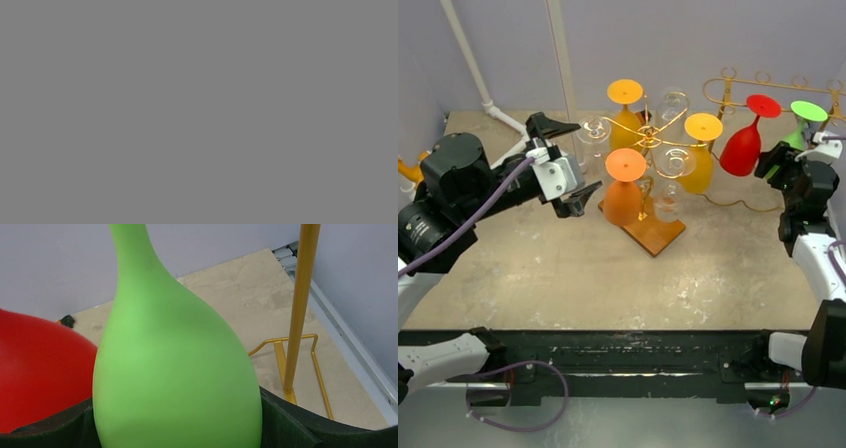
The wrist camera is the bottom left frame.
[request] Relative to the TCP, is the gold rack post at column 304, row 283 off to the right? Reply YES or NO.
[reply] YES.
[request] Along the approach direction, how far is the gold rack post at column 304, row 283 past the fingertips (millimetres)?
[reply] 55 millimetres.
